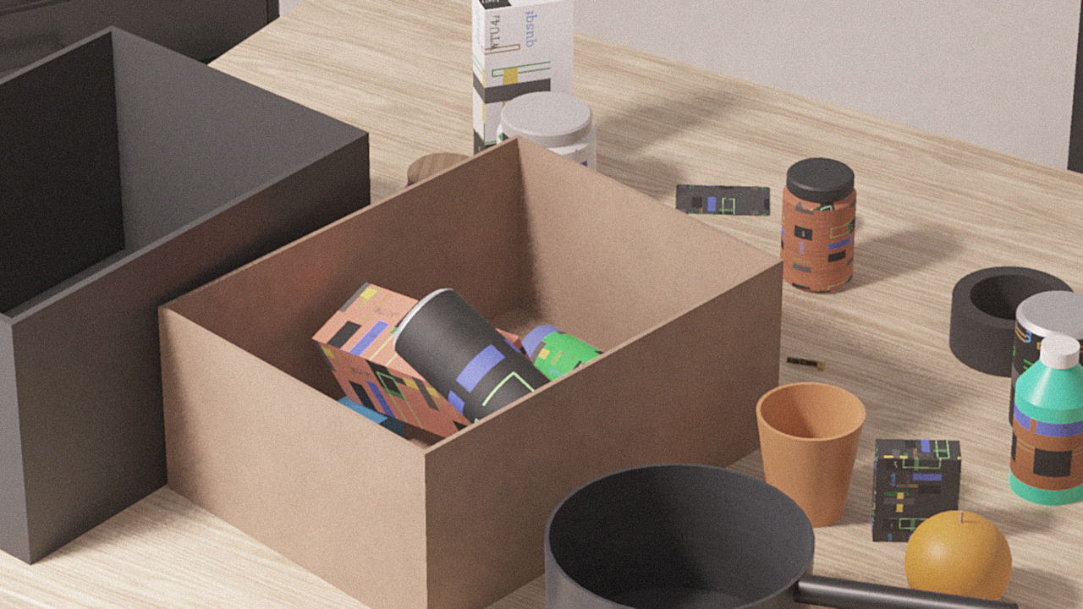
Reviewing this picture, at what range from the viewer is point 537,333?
10.476 ft

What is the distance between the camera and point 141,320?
3.01 meters

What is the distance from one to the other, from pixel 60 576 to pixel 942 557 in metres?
0.68

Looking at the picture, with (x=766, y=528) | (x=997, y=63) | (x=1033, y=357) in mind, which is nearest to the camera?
(x=766, y=528)

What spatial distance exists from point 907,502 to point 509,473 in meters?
0.33

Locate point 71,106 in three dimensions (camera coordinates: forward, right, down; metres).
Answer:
(3.305, -0.404, -0.170)

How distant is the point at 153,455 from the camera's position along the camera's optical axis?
3.08 m

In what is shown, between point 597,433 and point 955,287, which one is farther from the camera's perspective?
point 955,287

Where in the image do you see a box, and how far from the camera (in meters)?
(912,485), 3.006 meters

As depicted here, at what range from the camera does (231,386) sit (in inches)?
117.33

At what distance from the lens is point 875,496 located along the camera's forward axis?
301.3cm

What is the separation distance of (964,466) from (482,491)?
45.1 centimetres

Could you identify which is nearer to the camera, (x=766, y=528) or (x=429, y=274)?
(x=766, y=528)

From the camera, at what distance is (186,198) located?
3337mm

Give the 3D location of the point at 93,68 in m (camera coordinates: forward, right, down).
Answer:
(3.310, -0.386, -0.204)

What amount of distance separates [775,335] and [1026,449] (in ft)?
0.73

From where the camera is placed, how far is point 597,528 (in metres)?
2.92

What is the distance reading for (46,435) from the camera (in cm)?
296.7

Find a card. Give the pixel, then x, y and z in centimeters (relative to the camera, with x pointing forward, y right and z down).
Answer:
(722, 200), at (350.6, 16.5, -9.5)
